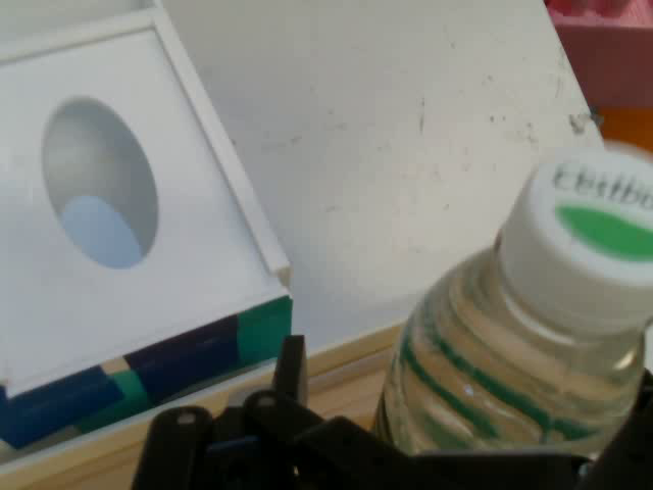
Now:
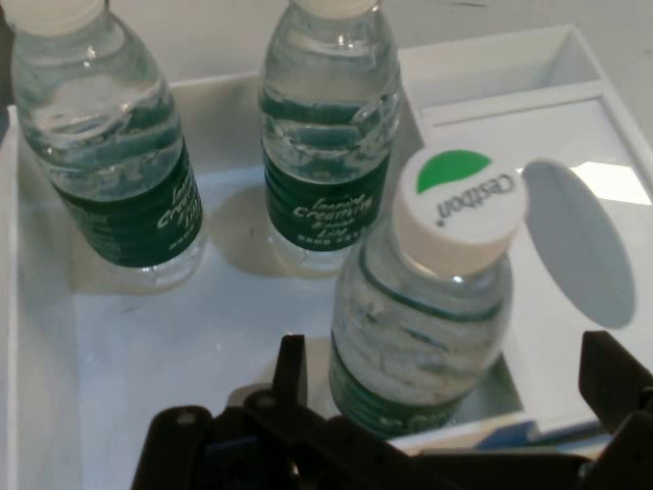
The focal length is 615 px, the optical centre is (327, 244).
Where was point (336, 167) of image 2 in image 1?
out of view
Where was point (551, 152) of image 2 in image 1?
[91, 90]
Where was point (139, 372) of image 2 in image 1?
out of view
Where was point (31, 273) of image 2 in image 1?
out of view
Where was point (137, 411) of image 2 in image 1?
out of view
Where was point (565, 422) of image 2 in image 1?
[40, 382]
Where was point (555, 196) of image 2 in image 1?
[108, 139]
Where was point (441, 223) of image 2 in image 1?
out of view
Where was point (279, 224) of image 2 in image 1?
out of view
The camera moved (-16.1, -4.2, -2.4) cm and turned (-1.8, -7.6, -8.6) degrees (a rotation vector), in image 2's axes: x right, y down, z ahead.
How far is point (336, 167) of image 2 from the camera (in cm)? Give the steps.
In image 1: out of view, so can't triangulate
Estimated depth ≈ 25.3 cm
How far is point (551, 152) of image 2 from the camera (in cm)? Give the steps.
In image 1: (91, 90)
Lens distortion: small
Corrected for the turn = (91, 90) rotated by (1.8, 7.6, 8.6) degrees = (205, 49)
Shift in x = 205 - 551 = -346 px
Pixels from centre = 205 - 327 = -122 px
Depth = (focal length × move right - pixels from centre × move ahead) / shift = (615 × (-16.1) - (-122) × (-2.4)) / (-346) = (-9901.5 - 292.8) / (-346) = -10194.3 / (-346) = 29.5 cm
